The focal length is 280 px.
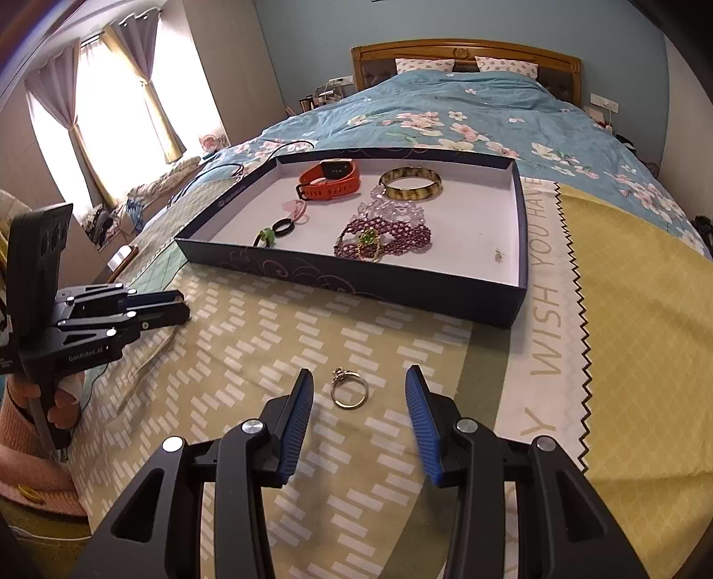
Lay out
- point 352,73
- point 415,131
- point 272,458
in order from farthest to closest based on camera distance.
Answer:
point 352,73 → point 415,131 → point 272,458

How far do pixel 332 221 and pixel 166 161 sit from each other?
8.534 ft

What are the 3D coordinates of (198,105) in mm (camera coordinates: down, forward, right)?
(-1841, 1640, -1443)

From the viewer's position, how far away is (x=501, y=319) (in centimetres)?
13.0

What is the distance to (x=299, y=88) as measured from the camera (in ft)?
6.670

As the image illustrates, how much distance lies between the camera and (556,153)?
1.679 feet

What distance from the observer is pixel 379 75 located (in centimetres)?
158.4

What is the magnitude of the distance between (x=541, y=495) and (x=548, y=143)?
0.916m

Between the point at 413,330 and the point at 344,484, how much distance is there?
87mm

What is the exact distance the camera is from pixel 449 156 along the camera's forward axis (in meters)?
0.237

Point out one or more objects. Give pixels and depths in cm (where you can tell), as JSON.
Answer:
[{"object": "tortoiseshell bangle", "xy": [409, 184]}, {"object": "dark box tray", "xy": [356, 285], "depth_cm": 16.0}, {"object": "orange watch", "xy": [332, 181]}, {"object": "thin metal ring", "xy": [349, 391]}]

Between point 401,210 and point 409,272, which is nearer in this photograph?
point 409,272

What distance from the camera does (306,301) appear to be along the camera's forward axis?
0.177 m

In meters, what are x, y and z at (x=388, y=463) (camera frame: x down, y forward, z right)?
(0.067, 0.105, 0.013)

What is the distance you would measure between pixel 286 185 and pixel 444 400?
0.311 meters

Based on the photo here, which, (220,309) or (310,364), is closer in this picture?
(310,364)

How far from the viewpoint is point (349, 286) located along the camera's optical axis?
0.542ft

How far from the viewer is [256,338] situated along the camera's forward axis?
0.165 metres
